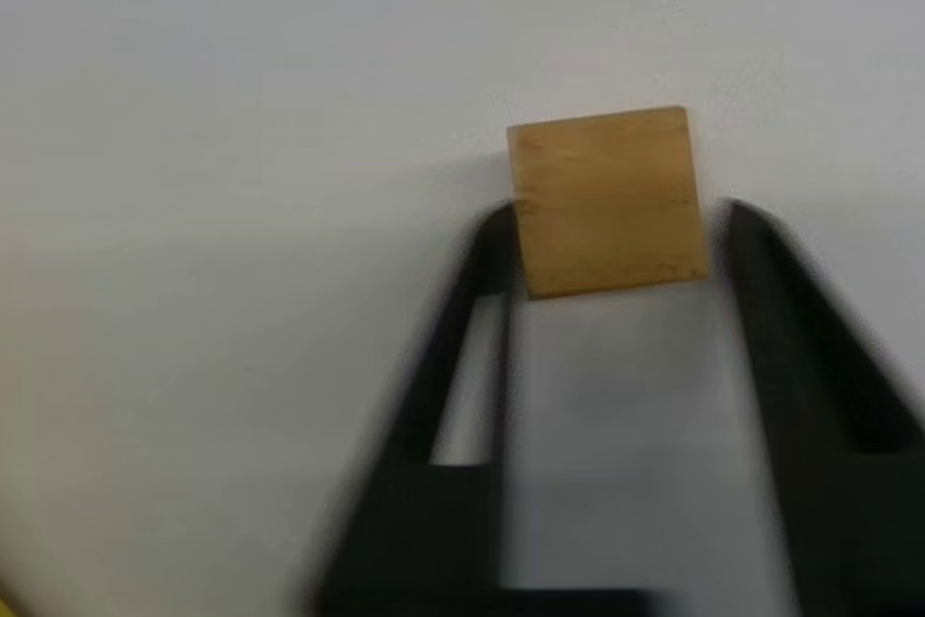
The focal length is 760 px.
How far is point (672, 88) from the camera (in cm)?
14.4
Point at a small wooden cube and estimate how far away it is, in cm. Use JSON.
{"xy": [605, 175], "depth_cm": 11.7}
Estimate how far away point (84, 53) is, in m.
0.147
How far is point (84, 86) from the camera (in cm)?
14.7
